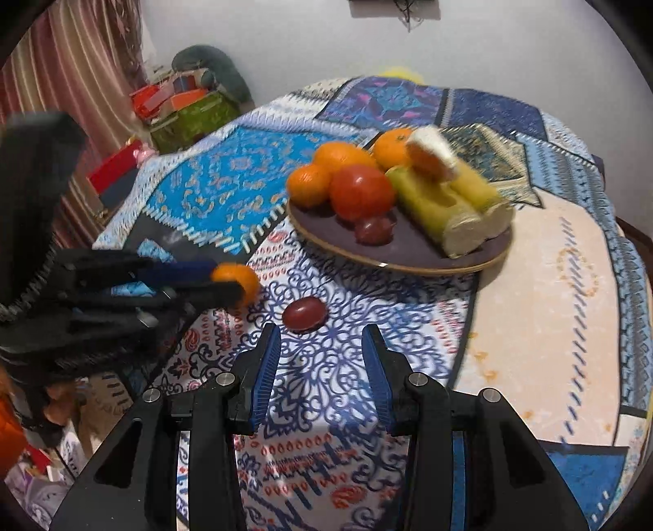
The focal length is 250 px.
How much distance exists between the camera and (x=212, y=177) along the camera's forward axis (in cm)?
28.8

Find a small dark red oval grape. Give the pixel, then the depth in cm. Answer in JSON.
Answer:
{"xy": [305, 313], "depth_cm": 15.3}

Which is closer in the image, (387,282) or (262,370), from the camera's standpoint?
(262,370)

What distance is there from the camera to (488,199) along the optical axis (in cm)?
14.6

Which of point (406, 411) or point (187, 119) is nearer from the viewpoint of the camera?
point (406, 411)

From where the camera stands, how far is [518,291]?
0.461ft

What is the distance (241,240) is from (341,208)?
0.301ft

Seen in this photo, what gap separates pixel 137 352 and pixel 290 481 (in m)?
0.097

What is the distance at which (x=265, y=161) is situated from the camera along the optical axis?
30.2 centimetres

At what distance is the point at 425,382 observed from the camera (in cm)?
7.3

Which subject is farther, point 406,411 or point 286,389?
point 286,389

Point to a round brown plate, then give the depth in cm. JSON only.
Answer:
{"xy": [384, 264], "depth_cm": 13.3}

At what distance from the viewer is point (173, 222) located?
0.260 m

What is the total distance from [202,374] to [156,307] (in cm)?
7.0

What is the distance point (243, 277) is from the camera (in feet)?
0.513

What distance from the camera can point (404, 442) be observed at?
0.337 ft

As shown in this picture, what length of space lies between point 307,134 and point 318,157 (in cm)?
18.3

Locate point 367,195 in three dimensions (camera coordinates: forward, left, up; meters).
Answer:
(0.168, -0.034, 0.052)

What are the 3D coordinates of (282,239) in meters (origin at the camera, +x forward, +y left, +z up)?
(0.208, 0.030, 0.026)
